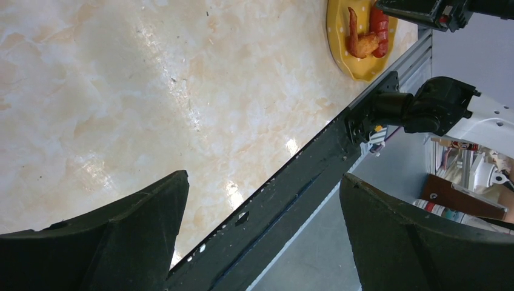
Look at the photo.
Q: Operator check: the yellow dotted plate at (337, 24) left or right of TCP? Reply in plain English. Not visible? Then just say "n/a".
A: Right, no doubt.
